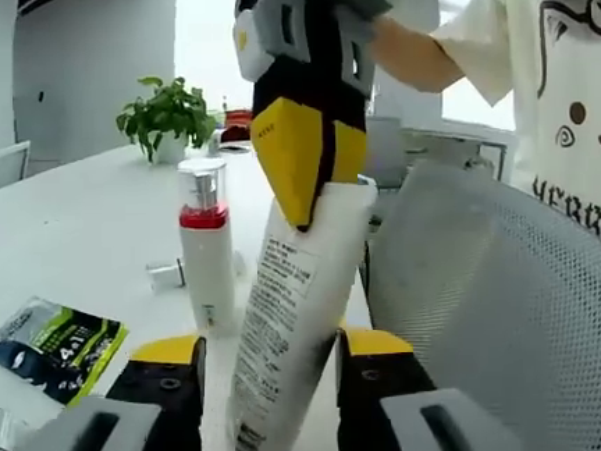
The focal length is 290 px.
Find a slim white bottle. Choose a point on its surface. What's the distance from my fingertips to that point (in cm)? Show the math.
Where the fingertips would meet: pixel (258, 307), depth ≈ 12.4 cm
Slim white bottle: pixel (206, 238), depth ≈ 22.6 cm
Forward = object depth − fingertip depth = 22.6 − 12.4 = 10.2 cm
Right of the fingertips ≈ -4.3 cm
Down from the fingertips ≈ -1.6 cm
Distance = √(forward² + right² + down²) = √(10.2² + (-4.3)² + (-1.6)²) = 11.2 cm
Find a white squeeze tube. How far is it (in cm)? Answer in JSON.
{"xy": [295, 308], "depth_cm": 10.4}
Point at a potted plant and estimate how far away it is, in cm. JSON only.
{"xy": [171, 119], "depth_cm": 98.8}
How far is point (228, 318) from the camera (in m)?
0.26
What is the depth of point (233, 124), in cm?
170.3
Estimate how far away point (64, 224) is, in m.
0.51
